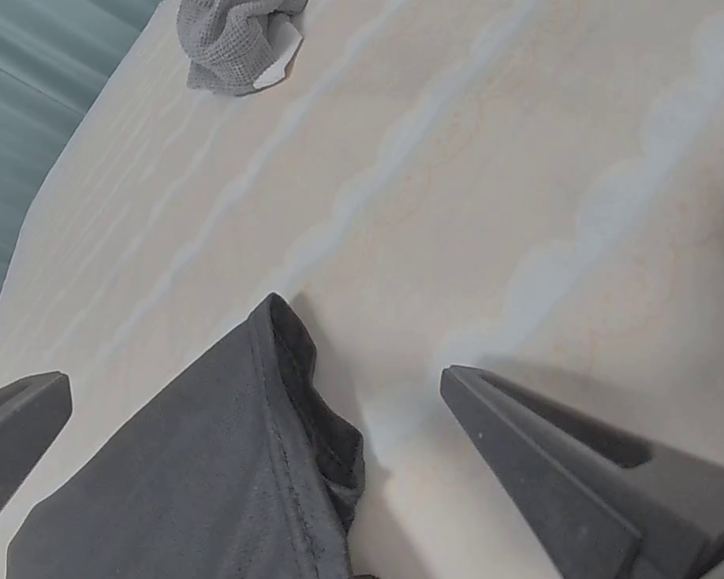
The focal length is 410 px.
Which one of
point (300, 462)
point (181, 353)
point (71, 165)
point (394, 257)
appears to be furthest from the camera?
point (71, 165)

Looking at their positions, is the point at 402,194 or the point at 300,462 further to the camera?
the point at 402,194

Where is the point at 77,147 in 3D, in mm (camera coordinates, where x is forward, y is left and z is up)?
(781, 677, 317)

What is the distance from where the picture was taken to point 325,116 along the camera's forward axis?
0.190 metres

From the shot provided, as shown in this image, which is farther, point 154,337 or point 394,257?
point 154,337

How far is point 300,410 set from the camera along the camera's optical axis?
0.427ft

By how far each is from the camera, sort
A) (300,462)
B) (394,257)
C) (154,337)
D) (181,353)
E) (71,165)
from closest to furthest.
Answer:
(300,462), (394,257), (181,353), (154,337), (71,165)

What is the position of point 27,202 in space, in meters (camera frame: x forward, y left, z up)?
(1.379, 1.449, 0.309)

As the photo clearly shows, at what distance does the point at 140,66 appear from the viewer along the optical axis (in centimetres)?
62.1

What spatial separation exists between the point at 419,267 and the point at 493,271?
25 mm

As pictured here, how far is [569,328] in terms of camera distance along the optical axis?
0.105 metres

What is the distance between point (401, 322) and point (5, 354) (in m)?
0.716

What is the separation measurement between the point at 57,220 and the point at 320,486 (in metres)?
0.730

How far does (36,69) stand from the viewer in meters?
0.991

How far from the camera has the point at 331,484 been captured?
0.384 feet

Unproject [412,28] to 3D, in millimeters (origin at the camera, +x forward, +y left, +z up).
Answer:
(168, -30, 117)

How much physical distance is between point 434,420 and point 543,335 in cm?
3.7

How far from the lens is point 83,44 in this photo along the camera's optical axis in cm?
100.6

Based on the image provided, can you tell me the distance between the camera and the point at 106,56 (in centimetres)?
107.4

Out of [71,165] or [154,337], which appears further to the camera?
[71,165]

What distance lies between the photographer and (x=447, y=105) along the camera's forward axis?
14.5 cm

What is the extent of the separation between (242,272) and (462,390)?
12.9 centimetres

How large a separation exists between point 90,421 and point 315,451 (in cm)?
21.8
